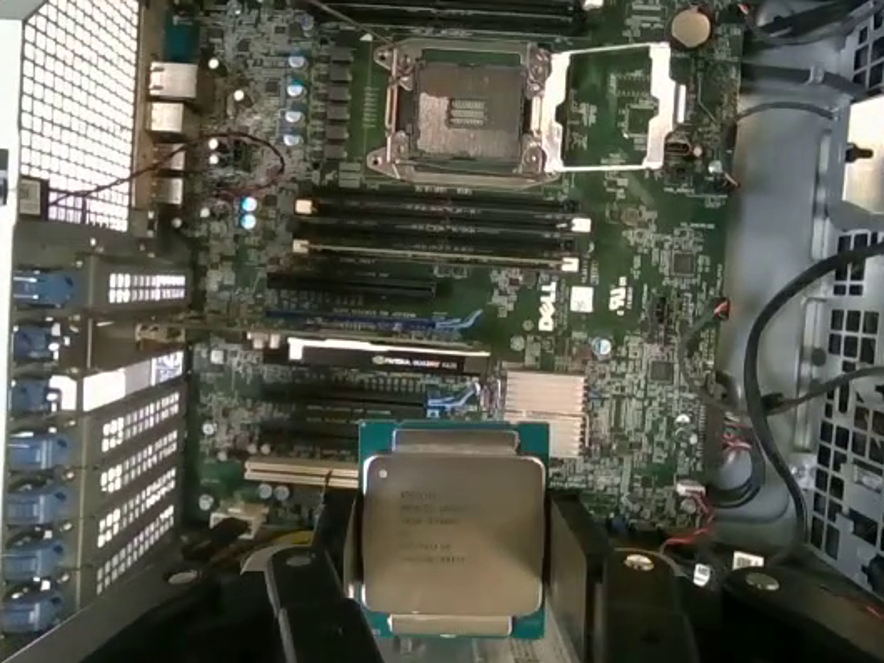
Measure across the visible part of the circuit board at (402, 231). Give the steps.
Physical size: about 29.1 cm
Opposite edges: (186, 227), (724, 239)
Size in pixels = sqrt((724 - 186)^2 + (239 - 227)^2) = 538 px
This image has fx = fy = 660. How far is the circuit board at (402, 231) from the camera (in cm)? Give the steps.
Depth = focal length * physical size / size in pixels = 660 * 29.1 / 538 = 35.7 cm
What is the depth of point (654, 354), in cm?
35.7
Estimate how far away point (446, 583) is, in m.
0.156
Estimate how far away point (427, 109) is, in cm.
35.1
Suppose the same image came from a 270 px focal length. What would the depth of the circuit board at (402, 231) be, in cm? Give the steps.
Depth = focal length * physical size / size in pixels = 270 * 29.1 / 538 = 14.6 cm
